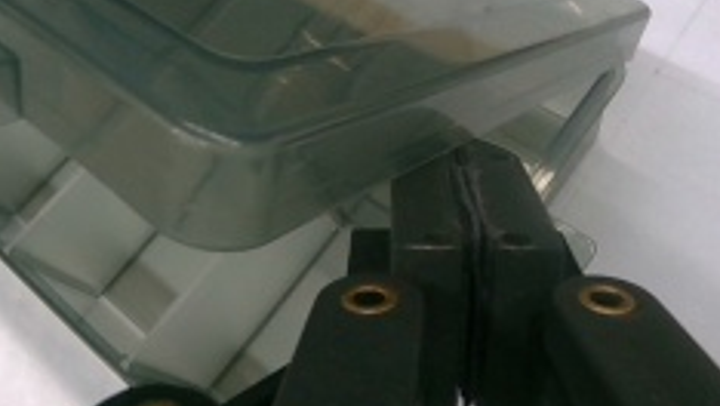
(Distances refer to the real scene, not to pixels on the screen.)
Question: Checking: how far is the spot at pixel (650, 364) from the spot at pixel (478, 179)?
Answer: 0.039m.

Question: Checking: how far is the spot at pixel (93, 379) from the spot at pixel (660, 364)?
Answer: 0.176m.

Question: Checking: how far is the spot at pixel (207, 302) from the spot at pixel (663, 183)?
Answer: 0.127m.

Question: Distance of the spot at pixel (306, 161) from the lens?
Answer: 0.081m.

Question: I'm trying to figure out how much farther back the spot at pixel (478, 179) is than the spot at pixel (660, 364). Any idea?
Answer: 0.033m.

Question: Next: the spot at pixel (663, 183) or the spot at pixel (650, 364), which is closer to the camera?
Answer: The spot at pixel (650, 364).

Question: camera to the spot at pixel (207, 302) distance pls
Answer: 0.176m.

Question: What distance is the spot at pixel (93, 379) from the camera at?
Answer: 0.199m.

